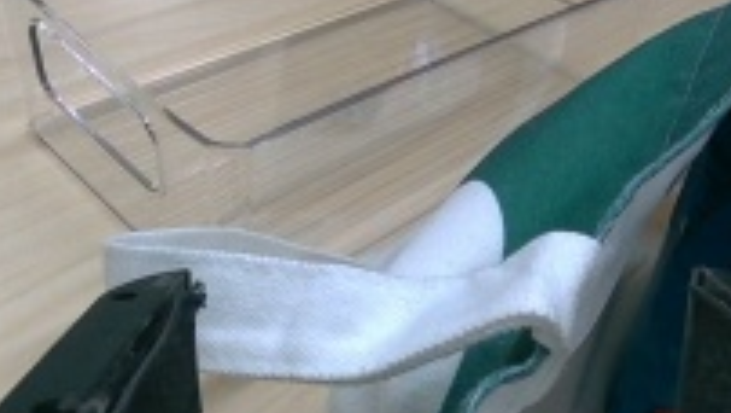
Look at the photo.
Depth reading at the white strap @ (338, 309)?
a. 20.6 centimeters b. 33.8 centimeters c. 12.5 centimeters
=> c. 12.5 centimeters
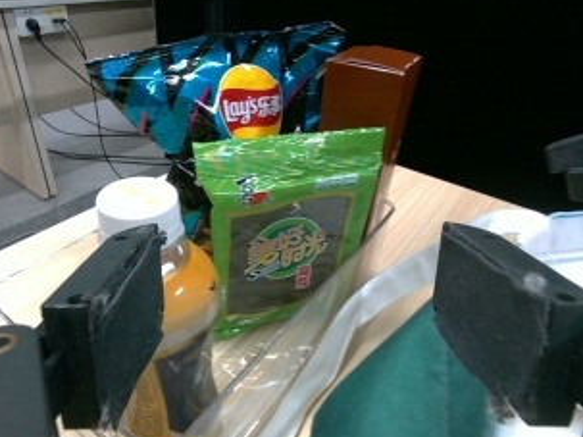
Depth reading at the surface at (187, 360)?
a. 29.3 centimeters b. 17.2 centimeters c. 49.8 centimeters
=> b. 17.2 centimeters
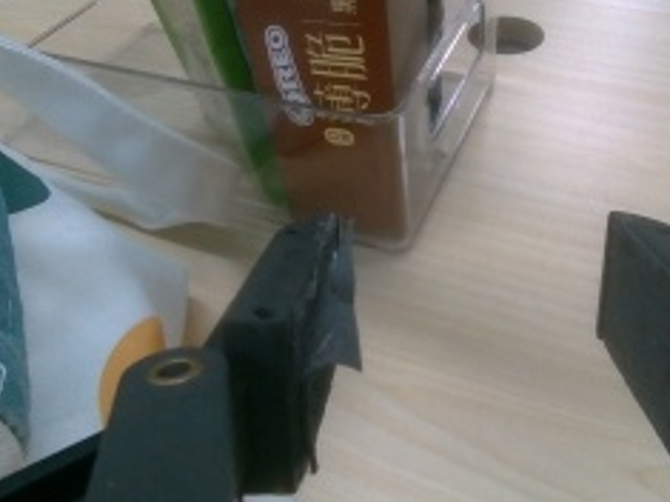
Depth reading at the brown Oreo box @ (317, 32)?
a. 20.7 centimeters b. 96.0 centimeters c. 9.6 centimeters d. 44.6 centimeters
=> a. 20.7 centimeters
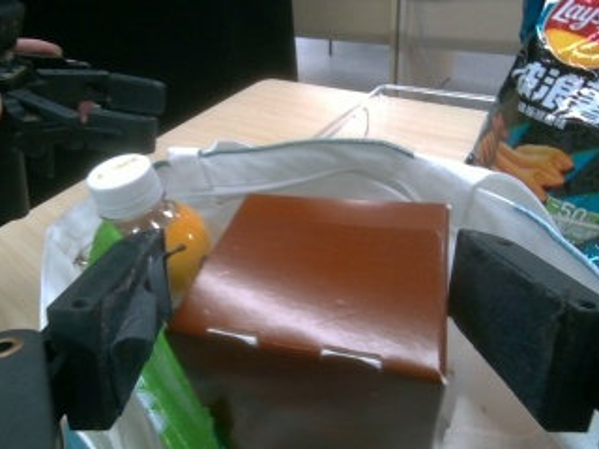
Depth reading at the surface at (210, 88)?
a. 154.4 centimeters b. 720.6 centimeters c. 333.5 centimeters d. 1556.7 centimeters
=> a. 154.4 centimeters
